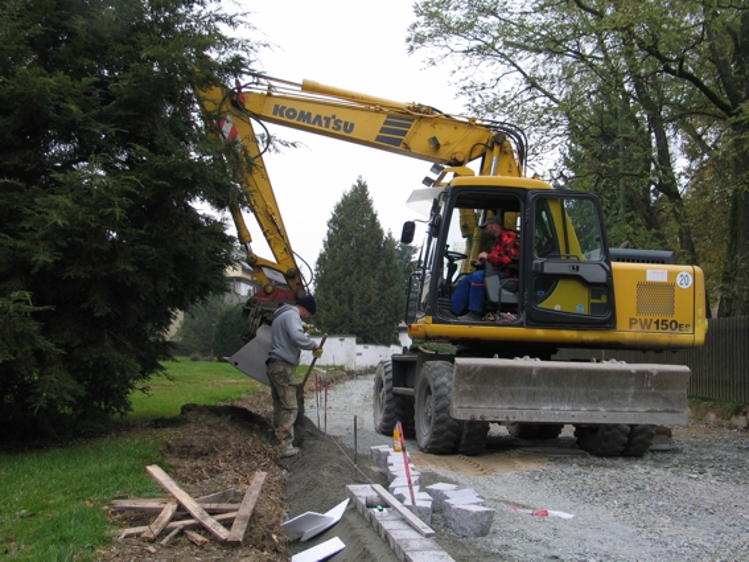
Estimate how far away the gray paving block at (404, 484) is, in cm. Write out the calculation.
Edges: (388, 486), (419, 482)
True size ≈ 24.7 cm
Apparent size = √((419 - 388)² + (486 - 482)²) = 31 px
Focal length ≈ 800 px
Depth = focal length × true size / apparent size = 800 × 24.7 / 31 = 637.4 cm
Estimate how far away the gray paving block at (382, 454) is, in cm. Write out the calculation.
Edges: (382, 444), (382, 468)
True size ≈ 23.1 cm
Apparent size = 468 - 444 = 24 px
Depth = focal length × true size / apparent size = 800 × 23.1 / 24 = 770.0 cm
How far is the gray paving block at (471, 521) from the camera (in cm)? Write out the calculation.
Edges: (442, 514), (493, 521)
True size ≈ 34.9 cm
Apparent size = √((493 - 442)² + (521 - 514)²) = 51 px
Depth = focal length × true size / apparent size = 800 × 34.9 / 51 = 547.5 cm
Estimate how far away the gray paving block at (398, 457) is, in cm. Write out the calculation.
Edges: (386, 457), (411, 457)
True size ≈ 22.6 cm
Apparent size = 411 - 386 = 25 px
Depth = focal length × true size / apparent size = 800 × 22.6 / 25 = 723.2 cm
